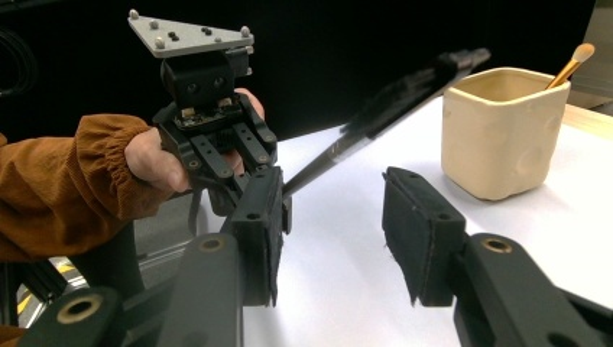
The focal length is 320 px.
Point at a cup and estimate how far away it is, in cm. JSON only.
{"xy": [503, 113], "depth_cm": 26.2}
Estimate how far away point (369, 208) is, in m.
0.35
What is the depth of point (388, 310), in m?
0.24
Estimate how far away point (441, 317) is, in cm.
22.9
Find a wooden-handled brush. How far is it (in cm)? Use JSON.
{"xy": [584, 51], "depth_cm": 25.8}
